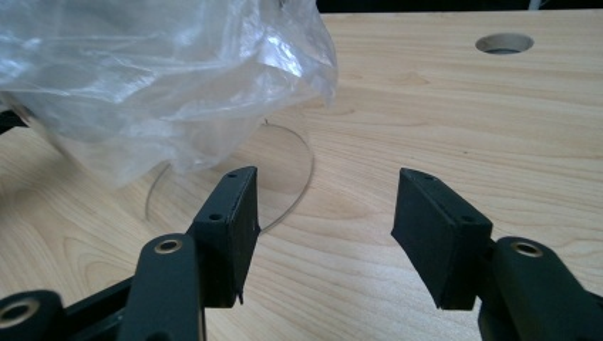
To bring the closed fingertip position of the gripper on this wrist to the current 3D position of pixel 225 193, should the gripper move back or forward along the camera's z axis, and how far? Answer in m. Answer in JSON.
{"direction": "back", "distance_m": 0.028}

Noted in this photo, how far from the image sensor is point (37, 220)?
0.271 metres

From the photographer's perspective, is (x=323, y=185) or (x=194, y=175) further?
(x=194, y=175)

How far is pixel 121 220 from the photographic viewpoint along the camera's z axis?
9.66 inches

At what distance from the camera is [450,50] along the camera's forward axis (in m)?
0.325

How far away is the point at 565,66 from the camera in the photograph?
262mm

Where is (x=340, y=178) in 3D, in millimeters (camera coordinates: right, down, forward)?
(29, 6, 226)

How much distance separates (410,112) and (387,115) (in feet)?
0.062

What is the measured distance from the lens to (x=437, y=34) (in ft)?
1.176

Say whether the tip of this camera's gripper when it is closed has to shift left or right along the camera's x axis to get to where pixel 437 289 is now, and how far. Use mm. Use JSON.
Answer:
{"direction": "right", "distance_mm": 25}

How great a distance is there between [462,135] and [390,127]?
54 millimetres

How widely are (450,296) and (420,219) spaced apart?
2.0cm

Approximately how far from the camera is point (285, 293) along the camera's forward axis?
0.563ft

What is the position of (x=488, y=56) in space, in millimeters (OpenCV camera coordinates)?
(183, -112, 300)

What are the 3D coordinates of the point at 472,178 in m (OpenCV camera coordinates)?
(0.111, 0.005, 0.200)

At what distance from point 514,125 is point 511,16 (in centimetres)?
20.9

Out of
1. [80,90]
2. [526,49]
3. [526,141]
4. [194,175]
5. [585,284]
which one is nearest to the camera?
[585,284]

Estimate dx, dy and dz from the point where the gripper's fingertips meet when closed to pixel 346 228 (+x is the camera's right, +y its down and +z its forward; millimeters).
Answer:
(20, 30, 82)

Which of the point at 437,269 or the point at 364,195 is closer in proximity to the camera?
the point at 437,269

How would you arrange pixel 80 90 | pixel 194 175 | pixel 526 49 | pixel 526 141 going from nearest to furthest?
1. pixel 80 90
2. pixel 526 141
3. pixel 194 175
4. pixel 526 49

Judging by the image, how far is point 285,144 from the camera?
27.0 cm

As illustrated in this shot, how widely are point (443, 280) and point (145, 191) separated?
256 mm

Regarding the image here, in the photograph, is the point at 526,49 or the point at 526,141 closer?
the point at 526,141

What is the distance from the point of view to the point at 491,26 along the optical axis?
0.344 meters

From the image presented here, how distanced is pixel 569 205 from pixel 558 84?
0.424 feet

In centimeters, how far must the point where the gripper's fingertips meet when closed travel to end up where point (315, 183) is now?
11.6

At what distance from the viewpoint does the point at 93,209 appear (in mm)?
265
